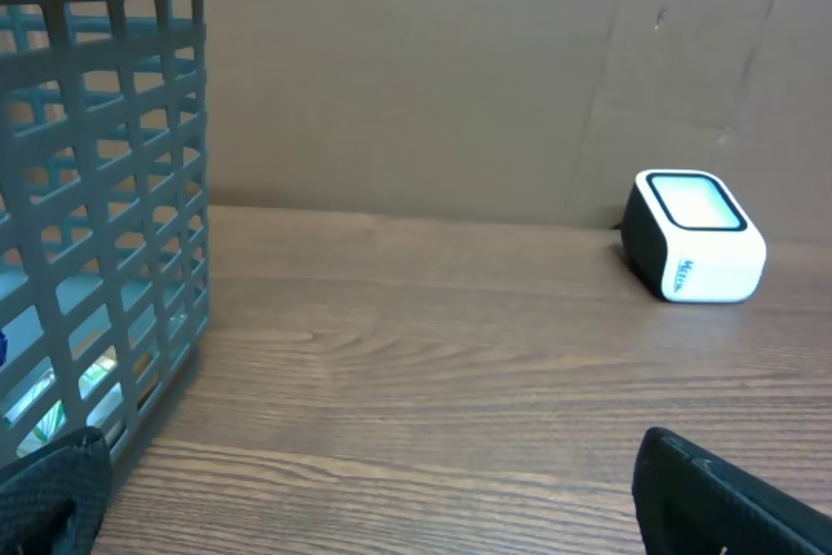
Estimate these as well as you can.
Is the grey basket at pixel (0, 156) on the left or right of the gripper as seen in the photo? left
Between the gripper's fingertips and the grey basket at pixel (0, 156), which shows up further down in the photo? the gripper's fingertips
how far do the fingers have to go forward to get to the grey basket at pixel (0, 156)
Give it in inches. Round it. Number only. 3
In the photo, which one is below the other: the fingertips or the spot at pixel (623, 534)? the spot at pixel (623, 534)
